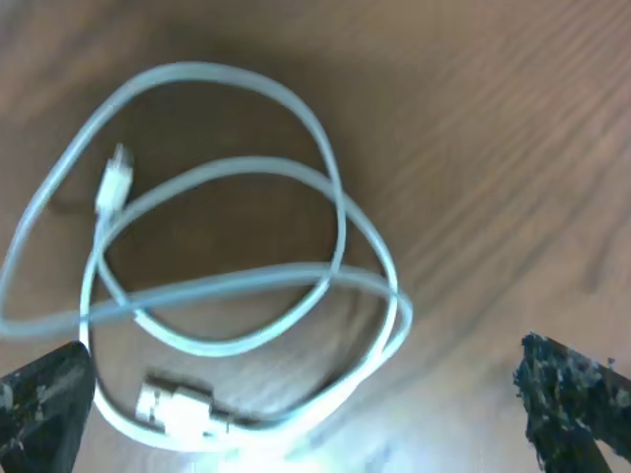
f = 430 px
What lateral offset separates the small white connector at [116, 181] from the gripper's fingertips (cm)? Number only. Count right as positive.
-6.7
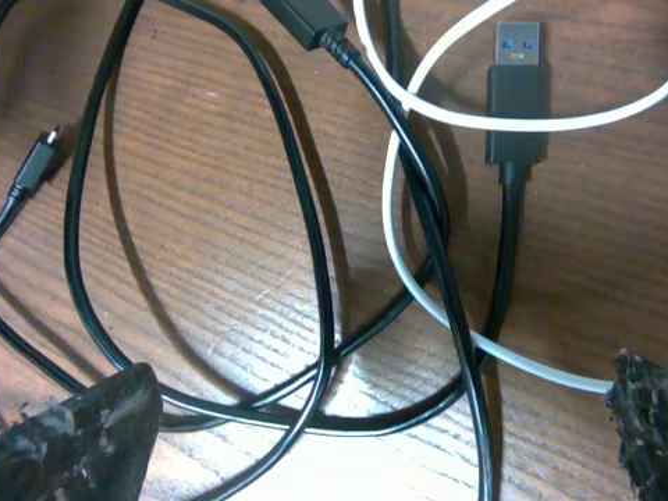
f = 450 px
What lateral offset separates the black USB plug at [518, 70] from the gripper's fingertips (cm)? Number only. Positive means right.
3.9
